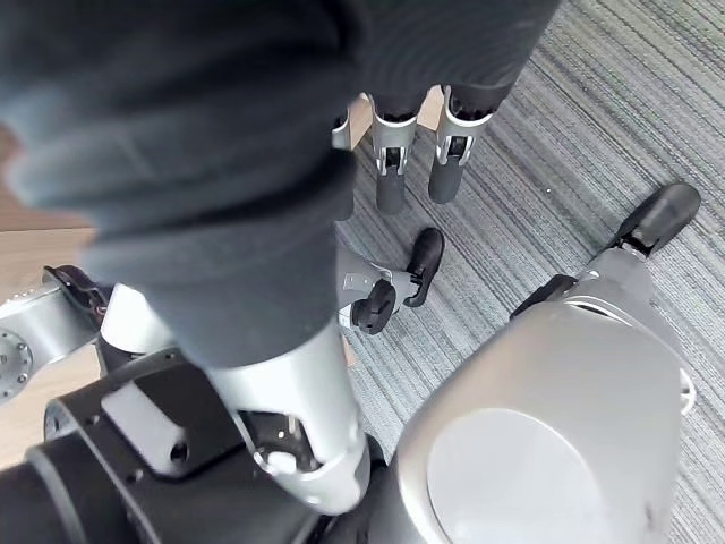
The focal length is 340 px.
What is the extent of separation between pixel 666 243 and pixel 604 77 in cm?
28.8

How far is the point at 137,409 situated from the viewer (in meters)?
0.112

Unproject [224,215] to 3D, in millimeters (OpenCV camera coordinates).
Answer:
(-23, -12, 61)

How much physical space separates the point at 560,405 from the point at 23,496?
0.572 ft

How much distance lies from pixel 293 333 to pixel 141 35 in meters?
0.061

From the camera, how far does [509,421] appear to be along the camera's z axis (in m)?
0.116

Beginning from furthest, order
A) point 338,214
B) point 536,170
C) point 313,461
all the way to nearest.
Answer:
point 536,170 → point 313,461 → point 338,214

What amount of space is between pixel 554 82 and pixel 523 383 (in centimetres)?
68.4

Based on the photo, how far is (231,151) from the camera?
0.054 metres

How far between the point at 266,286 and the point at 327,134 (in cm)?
3.3

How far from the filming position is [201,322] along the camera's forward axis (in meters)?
0.075

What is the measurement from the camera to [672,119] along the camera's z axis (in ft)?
1.694

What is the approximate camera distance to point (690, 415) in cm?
55.5

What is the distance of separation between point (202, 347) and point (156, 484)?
5.4cm

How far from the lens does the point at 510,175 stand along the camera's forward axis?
26.10 inches

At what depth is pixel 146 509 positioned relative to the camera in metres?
0.096

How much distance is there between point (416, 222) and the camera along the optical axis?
0.799m

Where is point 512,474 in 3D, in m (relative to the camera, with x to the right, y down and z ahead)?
(0.053, 0.062, 0.113)

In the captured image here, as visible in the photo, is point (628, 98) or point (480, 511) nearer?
point (480, 511)

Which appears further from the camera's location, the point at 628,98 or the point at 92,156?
the point at 628,98

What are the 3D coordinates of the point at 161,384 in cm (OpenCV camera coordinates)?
(-6.7, 3.5, 12.0)

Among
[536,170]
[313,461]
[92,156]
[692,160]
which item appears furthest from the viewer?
[536,170]

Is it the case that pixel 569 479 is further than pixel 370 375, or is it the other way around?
pixel 370 375
